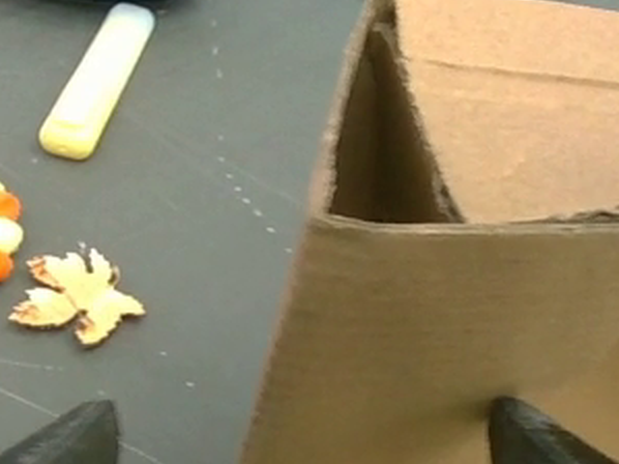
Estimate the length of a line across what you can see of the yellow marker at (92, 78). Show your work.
Real size ≈ 2.2 cm
Opposite edges: (76, 70), (121, 92)
Size in the image = √((121 - 76)² + (92 - 70)²) = 50 px
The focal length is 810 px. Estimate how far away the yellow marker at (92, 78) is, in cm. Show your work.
Distance = focal length · real size / size in the image = 810 · 2.2 / 50 = 35.6 cm
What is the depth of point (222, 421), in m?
0.29
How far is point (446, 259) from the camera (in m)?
0.10
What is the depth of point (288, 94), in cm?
42.4
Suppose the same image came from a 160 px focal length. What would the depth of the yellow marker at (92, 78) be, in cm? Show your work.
Distance = focal length · real size / size in the image = 160 · 2.2 / 50 = 7.0 cm
